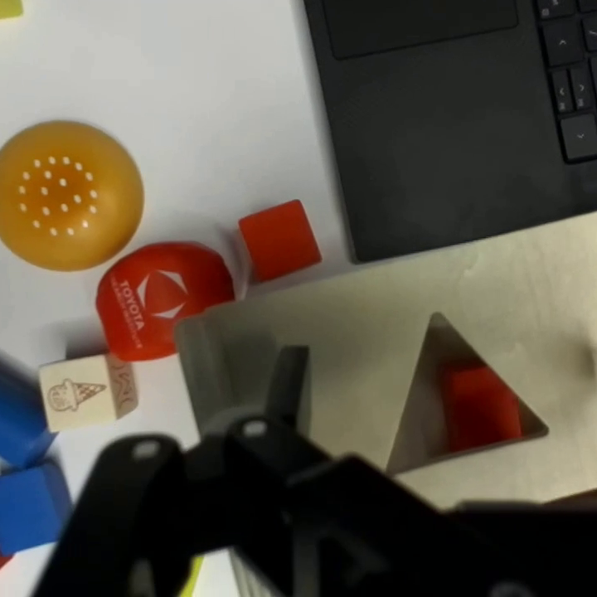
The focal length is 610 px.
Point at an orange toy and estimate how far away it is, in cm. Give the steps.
Position in the image: (277, 230)
Edge pixels: (267, 209), (291, 273)
Size in the image = sqrt((291 - 267)^2 + (273 - 209)^2) = 68 px
True size ≈ 3.0 cm
Distance = focal length * true size / size in the image = 610 * 3.0 / 68 = 26.9 cm
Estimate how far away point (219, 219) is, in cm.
29.5
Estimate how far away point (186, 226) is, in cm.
29.5
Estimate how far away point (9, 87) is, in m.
0.29
